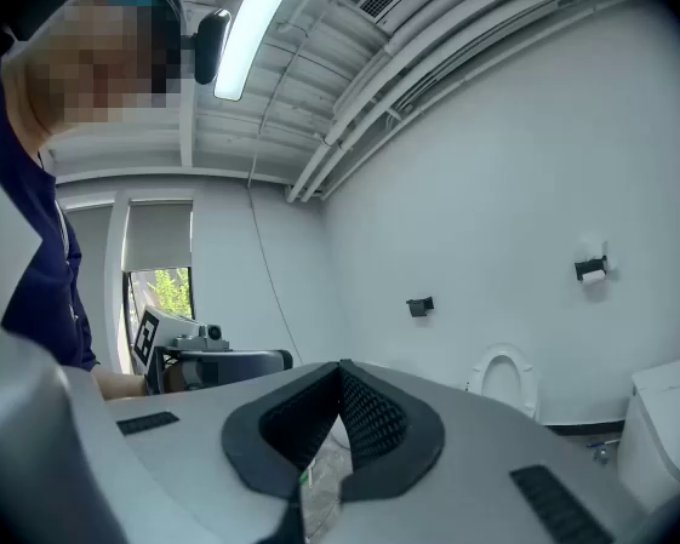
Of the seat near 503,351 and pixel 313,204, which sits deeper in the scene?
Pixel 313,204.
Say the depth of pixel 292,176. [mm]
1960 mm.
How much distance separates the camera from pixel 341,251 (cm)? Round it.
211 cm.
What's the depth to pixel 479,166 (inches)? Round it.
36 in.
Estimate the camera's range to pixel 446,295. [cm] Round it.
119 cm.
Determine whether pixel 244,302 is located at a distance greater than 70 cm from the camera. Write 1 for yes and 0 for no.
1
